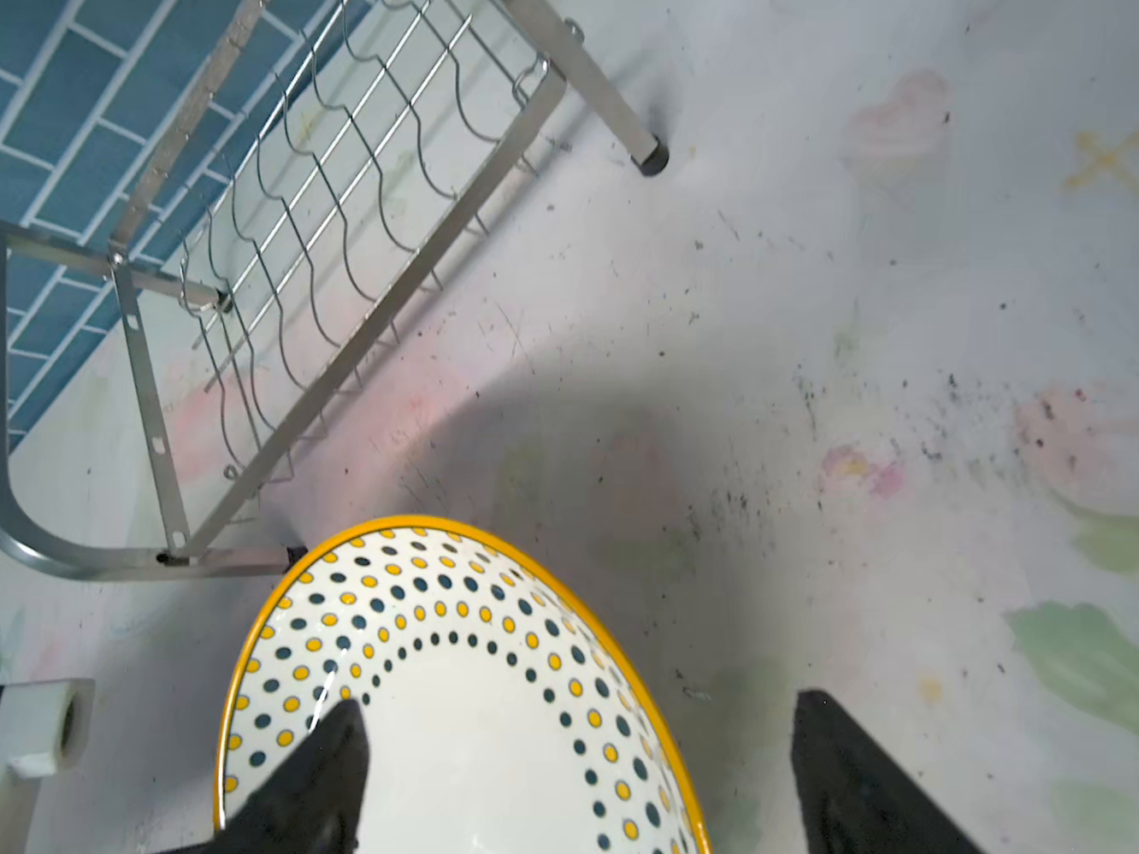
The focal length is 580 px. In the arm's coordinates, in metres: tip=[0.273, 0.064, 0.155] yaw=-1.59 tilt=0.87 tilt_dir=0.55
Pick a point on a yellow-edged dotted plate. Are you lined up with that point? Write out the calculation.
Yellow-edged dotted plate: pixel (528, 779)
Going straight down, the gripper lands at: (783, 619)
Offset right in the image ~ -0.088 m
Offset up in the image ~ -0.056 m
Image right, in the arm's axes = (cos(yaw), sin(yaw)) = (cos(-1.59), sin(-1.59)) = (-0.019, -1.000)
Image up, in the arm's axes = (-sin(yaw), cos(yaw)) = (1.000, -0.019)
Move = offset right * image right + offset up * image up = -0.088 * (-0.019, -1.000) + (-0.056) * (1.000, -0.019) = (-0.054, 0.089) m
Target = tip + move = (0.273, 0.064) + (-0.054, 0.089) = (0.219, 0.153) m
Length of the move = sqrt((-0.054)**2 + 0.089**2) = 0.104 m
Lined up (within 0.02 m)? 0.104 >= 0.02, so no
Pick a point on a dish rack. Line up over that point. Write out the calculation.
Dish rack: pixel (419, 59)
Going straight down, the gripper lands at: (783, 619)
Offset right in the image ~ -0.218 m
Offset up in the image ~ 0.331 m
Image right, in the arm's axes = (cos(yaw), sin(yaw)) = (cos(-1.59), sin(-1.59)) = (-0.019, -1.000)
Image up, in the arm's axes = (-sin(yaw), cos(yaw)) = (1.000, -0.019)
Move = offset right * image right + offset up * image up = -0.218 * (-0.019, -1.000) + 0.331 * (1.000, -0.019) = (0.335, 0.212) m
Target = tip + move = (0.273, 0.064) + (0.335, 0.212) = (0.608, 0.276) m
Length of the move = sqrt(0.335**2 + 0.212**2) = 0.396 m
Lined up before the move (within 0.02 m)? 0.396 >= 0.02, so no
